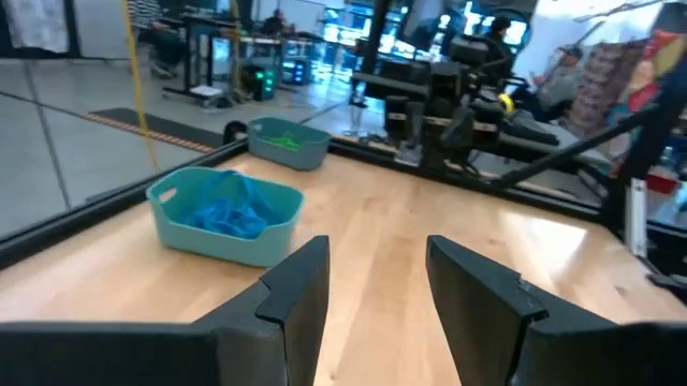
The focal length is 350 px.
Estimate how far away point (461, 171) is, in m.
0.766
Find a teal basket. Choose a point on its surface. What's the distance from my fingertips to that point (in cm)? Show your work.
Where the fingertips would meet: pixel (378, 257), depth ~ 11.0 cm
Teal basket: pixel (284, 143), depth ~ 67.3 cm
Ahead = object depth - fingertip depth = 67.3 - 11.0 = 56.3 cm
Right of the fingertips ~ -12.9 cm
Down from the fingertips ~ -12.2 cm
Straight-line distance = sqrt(ahead**2 + right**2 + down**2) = sqrt(56.3**2 + (-12.9)**2 + (-12.2)**2) = 59.0 cm
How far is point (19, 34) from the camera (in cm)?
423.5
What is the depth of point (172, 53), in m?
4.738
